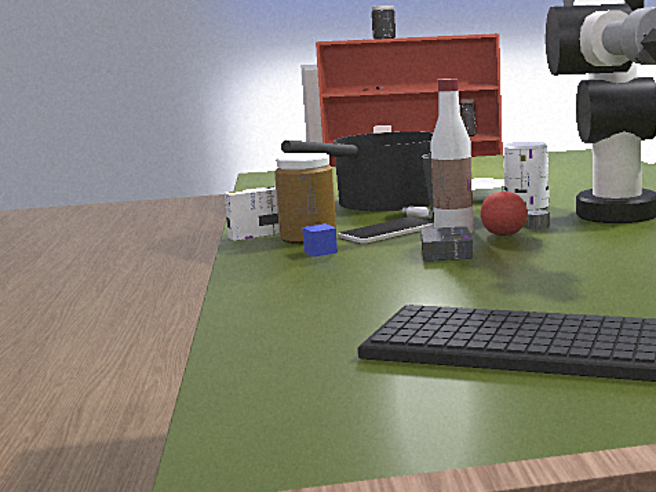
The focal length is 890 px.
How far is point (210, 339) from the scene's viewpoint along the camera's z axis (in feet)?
3.100

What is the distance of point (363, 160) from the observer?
60.07 inches

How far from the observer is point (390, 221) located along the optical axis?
1.414 meters

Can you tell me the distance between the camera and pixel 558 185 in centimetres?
166.7

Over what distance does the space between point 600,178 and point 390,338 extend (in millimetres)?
638

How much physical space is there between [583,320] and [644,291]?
16.2 centimetres

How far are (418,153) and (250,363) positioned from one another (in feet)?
2.430

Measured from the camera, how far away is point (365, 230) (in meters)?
1.358

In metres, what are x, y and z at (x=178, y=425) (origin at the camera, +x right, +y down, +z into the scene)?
(-0.119, 0.144, 0.744)

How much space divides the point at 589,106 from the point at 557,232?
0.197 m

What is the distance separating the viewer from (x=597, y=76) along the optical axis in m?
1.327

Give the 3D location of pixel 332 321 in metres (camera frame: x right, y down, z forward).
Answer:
(0.006, 0.081, 0.969)

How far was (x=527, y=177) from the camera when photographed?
4.693ft

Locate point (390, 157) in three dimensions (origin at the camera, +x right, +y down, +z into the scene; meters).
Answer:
(0.107, -0.150, 1.510)

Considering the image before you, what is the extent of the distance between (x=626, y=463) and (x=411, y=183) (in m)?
1.211

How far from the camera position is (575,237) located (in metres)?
1.253

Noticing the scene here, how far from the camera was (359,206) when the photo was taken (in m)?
1.556
